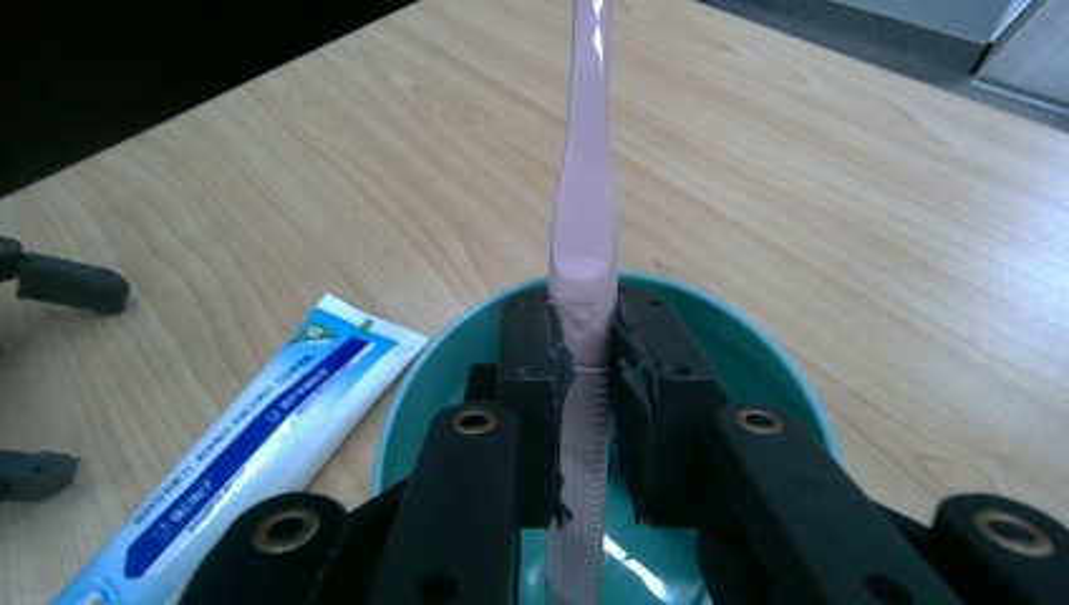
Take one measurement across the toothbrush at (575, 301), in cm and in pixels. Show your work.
True span ~ 1.0 cm
Opposite edges: (552, 301), (612, 302)
Span in pixels = sqrt((612 - 552)**2 + (302 - 301)**2) = 60 px
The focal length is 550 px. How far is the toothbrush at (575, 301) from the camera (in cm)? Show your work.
Distance from the camera = focal length * true span / span in pixels = 550 * 1.0 / 60 = 9.2 cm
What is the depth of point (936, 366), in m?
0.21
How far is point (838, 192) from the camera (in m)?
0.27
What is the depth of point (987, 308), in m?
0.22
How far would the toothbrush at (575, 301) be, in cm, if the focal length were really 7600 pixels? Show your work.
Distance from the camera = focal length * true span / span in pixels = 7600 * 1.0 / 60 = 126.7 cm
